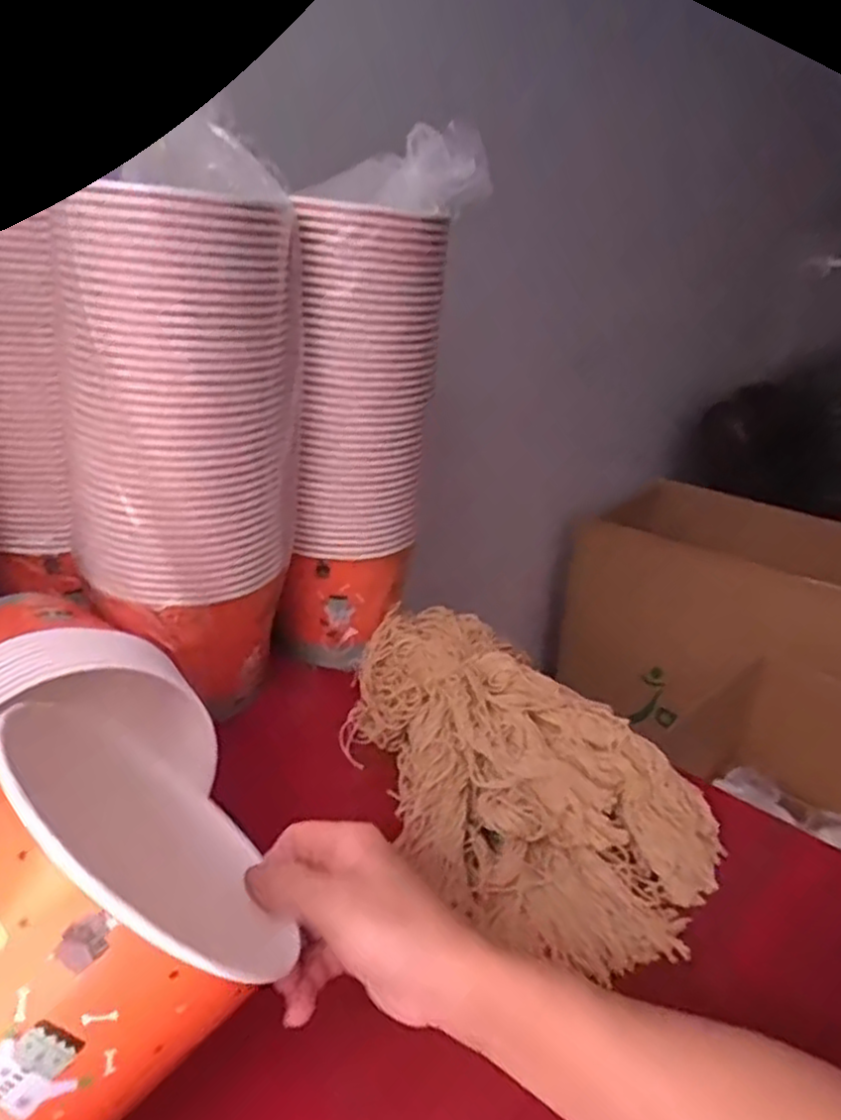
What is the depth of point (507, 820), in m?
0.538
